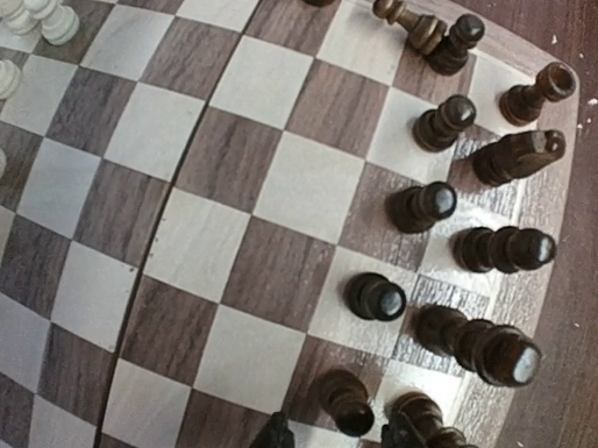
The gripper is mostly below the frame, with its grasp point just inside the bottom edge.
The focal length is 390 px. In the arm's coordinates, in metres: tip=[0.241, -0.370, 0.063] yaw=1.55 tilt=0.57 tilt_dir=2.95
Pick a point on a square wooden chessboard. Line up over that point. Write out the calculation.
Square wooden chessboard: at (208, 151)
Where the gripper would land: (336, 424)
Gap right in the picture ~ -0.041 m
Gap up in the picture ~ 0.082 m
Picture right, in the arm's axes = (cos(yaw), sin(yaw)) = (cos(1.55), sin(1.55)) = (0.021, 1.000)
Picture up, in the arm's axes = (-sin(yaw), cos(yaw)) = (-1.000, 0.021)
Move = gap right * picture right + gap up * picture up = -0.041 * (0.021, 1.000) + 0.082 * (-1.000, 0.021) = (-0.083, -0.039) m
Target = tip + move = (0.241, -0.370) + (-0.083, -0.039) = (0.158, -0.409) m
Length of the move = sqrt((-0.083)**2 + (-0.039)**2) = 0.092 m
Lined up already (within 0.02 m)? 0.092 >= 0.02, so no
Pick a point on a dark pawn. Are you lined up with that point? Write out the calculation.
Dark pawn: at (441, 126)
Where the gripper would land: (336, 424)
Gap right in the picture ~ 0.033 m
Gap up in the picture ~ 0.088 m
Picture right, in the arm's axes = (cos(yaw), sin(yaw)) = (cos(1.55), sin(1.55)) = (0.021, 1.000)
Picture up, in the arm's axes = (-sin(yaw), cos(yaw)) = (-1.000, 0.021)
Move = gap right * picture right + gap up * picture up = 0.033 * (0.021, 1.000) + 0.088 * (-1.000, 0.021) = (-0.087, 0.035) m
Target = tip + move = (0.241, -0.370) + (-0.087, 0.035) = (0.154, -0.335) m
Length of the move = sqrt((-0.087)**2 + 0.035**2) = 0.094 m
Lined up (within 0.02 m)? 0.094 >= 0.02, so no
